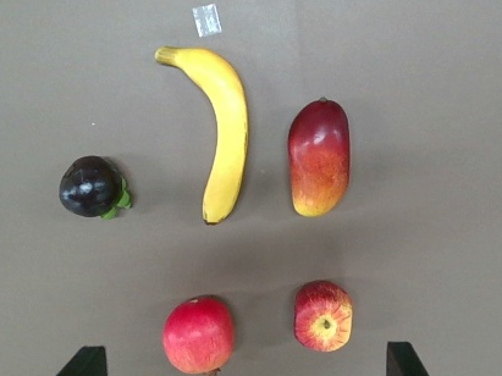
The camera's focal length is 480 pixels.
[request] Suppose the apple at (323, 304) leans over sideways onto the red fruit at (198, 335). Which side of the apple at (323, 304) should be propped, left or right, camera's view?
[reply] left
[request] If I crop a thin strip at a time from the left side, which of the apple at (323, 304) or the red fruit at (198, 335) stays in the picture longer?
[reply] the apple
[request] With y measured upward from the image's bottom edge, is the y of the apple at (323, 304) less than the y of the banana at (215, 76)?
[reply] yes
